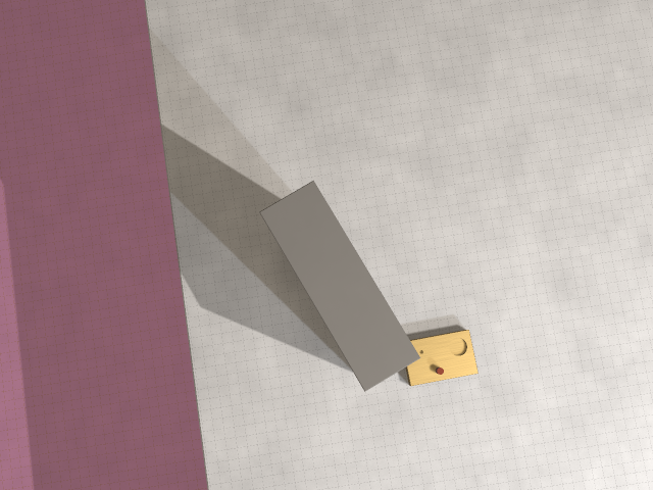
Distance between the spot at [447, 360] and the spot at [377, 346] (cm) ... 24.1
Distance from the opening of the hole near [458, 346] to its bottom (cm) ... 0.4
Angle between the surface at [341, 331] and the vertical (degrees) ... 90
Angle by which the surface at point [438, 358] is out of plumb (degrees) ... 90
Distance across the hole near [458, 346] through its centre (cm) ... 2.1
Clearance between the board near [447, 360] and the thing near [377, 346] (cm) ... 0.8
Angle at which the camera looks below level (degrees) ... 83
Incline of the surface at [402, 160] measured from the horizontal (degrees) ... 0
